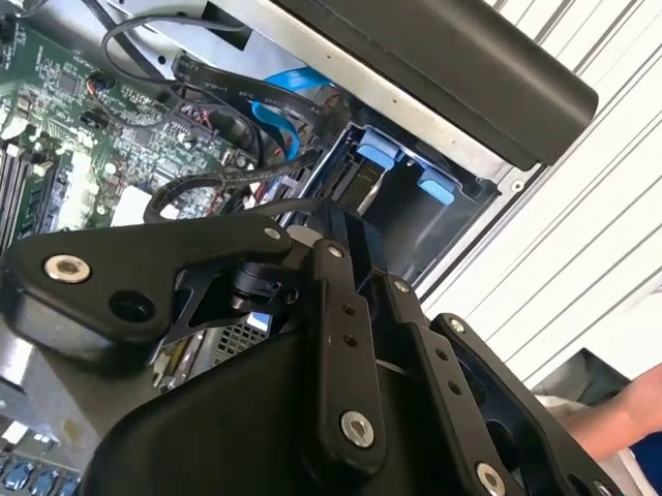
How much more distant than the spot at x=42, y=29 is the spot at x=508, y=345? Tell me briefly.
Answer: About 15 cm further away.
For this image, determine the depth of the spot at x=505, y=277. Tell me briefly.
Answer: Maybe 39 cm.
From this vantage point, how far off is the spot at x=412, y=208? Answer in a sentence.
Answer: The camera is 25 cm from the spot at x=412, y=208.
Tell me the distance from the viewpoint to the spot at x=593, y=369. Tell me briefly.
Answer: Roughly 71 cm.
